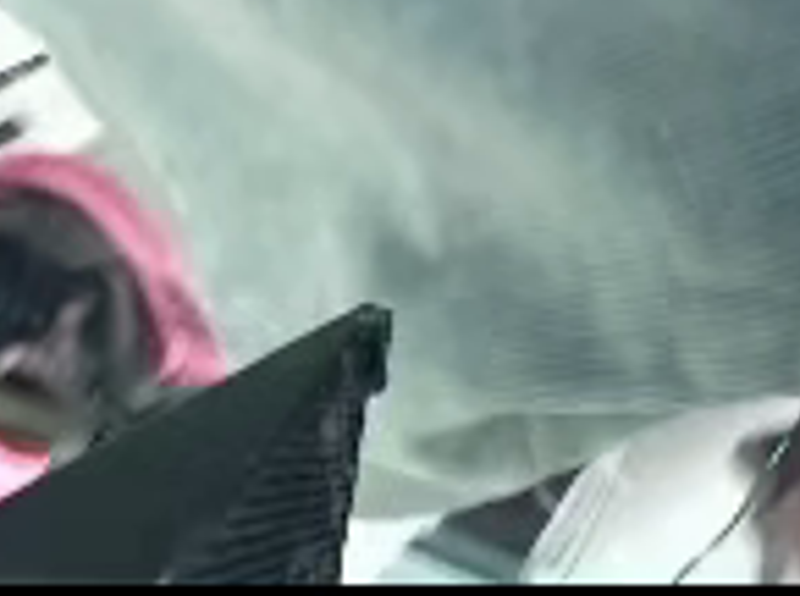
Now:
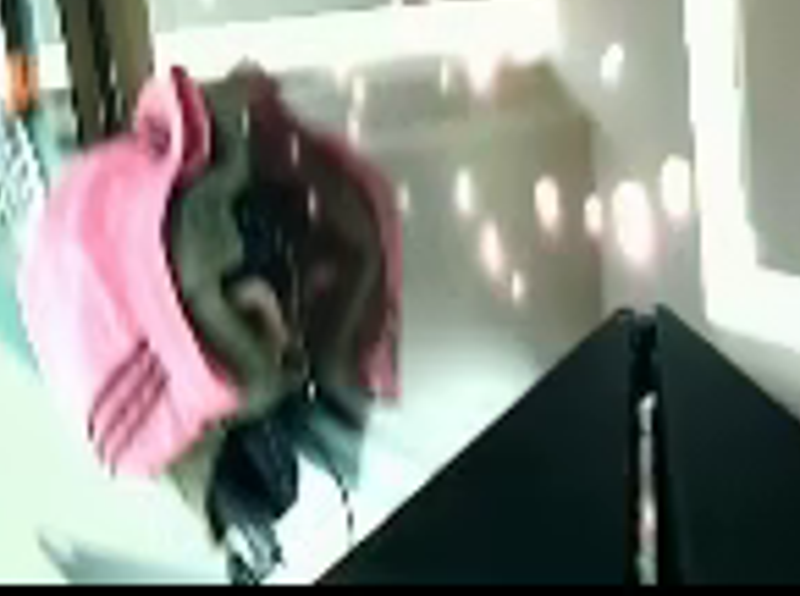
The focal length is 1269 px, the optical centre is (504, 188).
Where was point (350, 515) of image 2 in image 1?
hidden
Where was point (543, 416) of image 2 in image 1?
on the gripper
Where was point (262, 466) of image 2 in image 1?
hidden
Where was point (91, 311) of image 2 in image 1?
out of view
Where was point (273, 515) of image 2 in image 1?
hidden
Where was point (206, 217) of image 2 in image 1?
out of view
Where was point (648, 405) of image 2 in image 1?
on the gripper
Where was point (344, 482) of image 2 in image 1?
hidden
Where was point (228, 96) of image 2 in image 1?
out of view
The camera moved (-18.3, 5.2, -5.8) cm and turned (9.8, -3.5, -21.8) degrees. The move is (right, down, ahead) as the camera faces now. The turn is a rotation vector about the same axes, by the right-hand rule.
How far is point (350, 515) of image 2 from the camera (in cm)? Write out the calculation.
Same point in image 1: hidden, so can't triangulate
Estimated depth ≈ 106.2 cm
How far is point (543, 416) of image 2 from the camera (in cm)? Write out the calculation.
Same point in image 1: it moves with the camera, so can't triangulate
Estimated depth ≈ 13.1 cm
